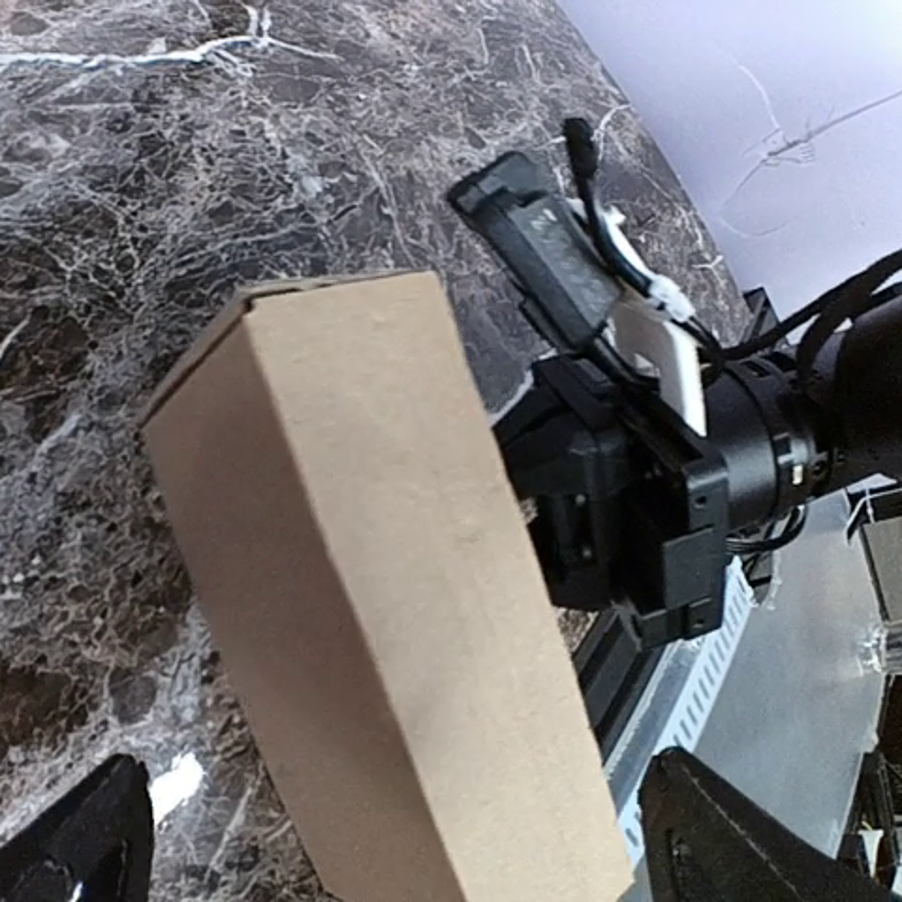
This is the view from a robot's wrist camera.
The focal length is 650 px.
How big is the gap between the gripper tips and the cardboard at pixel 350,530? Answer: 54 millimeters
